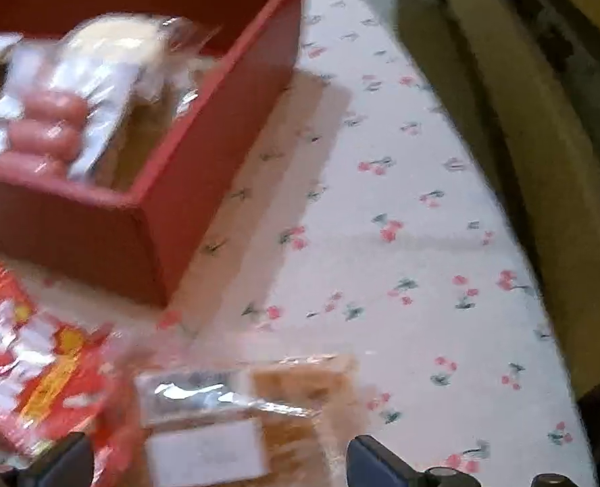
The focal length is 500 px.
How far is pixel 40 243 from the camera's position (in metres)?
0.187

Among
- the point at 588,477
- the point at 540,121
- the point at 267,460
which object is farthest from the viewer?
the point at 540,121

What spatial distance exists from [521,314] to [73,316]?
20.3 cm

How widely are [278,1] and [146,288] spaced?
0.492ft

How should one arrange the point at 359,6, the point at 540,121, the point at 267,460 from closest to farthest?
1. the point at 267,460
2. the point at 540,121
3. the point at 359,6

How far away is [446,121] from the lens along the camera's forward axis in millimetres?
296

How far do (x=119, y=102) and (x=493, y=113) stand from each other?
0.456 m

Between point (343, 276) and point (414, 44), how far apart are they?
20.83 inches

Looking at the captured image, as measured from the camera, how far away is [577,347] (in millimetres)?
199

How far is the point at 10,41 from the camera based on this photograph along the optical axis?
286 mm

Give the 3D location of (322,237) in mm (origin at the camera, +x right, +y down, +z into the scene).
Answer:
(10, -3, 233)

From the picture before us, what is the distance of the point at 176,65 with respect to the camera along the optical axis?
25.5cm

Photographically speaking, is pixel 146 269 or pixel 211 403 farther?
pixel 146 269

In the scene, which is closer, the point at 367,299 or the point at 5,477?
the point at 5,477

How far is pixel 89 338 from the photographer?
17.6 centimetres

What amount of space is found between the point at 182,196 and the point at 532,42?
10.20 inches

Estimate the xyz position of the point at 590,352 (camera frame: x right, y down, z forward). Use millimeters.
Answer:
(128, 41, 189)

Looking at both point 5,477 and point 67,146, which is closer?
point 5,477

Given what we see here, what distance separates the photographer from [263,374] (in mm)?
149

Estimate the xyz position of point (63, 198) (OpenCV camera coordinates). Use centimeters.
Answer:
(-7.7, -1.7, 15.3)

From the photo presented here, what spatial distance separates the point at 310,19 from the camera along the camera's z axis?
1.153 feet

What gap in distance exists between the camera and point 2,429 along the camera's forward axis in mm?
142

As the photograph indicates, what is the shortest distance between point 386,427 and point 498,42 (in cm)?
28.0
